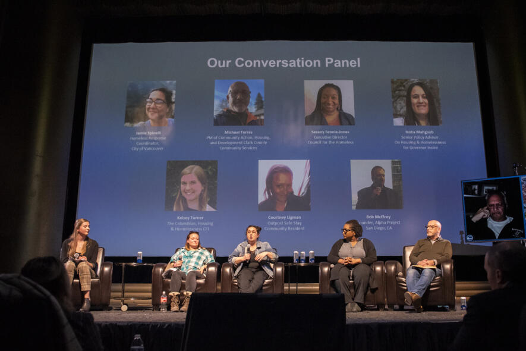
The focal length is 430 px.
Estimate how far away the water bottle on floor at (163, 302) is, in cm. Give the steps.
Endpoints: (163, 291), (163, 312)
Real size ≈ 22.8 cm
Size in the image = 312 - 291 = 21 px
Distance from the camera = focal length * real size / size in the image = 430 * 22.8 / 21 = 466.9 cm
